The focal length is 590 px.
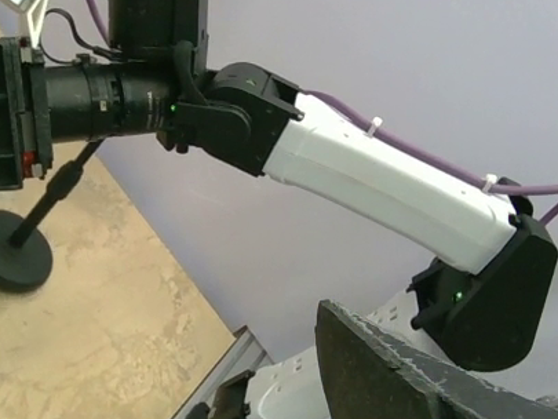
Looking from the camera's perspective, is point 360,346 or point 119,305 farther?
point 119,305

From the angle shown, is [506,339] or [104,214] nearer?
[506,339]

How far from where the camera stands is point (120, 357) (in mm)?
696

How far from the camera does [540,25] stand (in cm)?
71.0

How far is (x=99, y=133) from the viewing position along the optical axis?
0.418 m

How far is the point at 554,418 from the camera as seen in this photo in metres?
0.085

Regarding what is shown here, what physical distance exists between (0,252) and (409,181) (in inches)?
17.37

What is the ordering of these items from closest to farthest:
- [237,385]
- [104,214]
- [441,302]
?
[441,302]
[237,385]
[104,214]

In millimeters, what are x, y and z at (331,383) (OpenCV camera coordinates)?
(11, 39, 136)

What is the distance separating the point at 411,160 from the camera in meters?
0.449

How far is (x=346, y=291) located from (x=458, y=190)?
0.436 metres

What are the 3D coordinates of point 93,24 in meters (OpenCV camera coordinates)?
(-0.286, -0.286, 0.879)

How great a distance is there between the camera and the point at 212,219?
2.959 feet

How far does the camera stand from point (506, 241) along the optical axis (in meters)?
0.461

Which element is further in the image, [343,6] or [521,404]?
[343,6]

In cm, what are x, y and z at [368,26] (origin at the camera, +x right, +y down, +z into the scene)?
(10.7, -22.6, 76.6)

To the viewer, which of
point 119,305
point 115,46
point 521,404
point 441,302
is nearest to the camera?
point 521,404

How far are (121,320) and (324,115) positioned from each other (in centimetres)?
43.0

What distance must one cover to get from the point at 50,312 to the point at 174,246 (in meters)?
0.305

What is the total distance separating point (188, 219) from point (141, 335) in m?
0.225

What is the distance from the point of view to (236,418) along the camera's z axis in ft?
1.884

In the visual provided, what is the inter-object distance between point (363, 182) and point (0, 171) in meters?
0.254

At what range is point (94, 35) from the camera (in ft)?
2.899
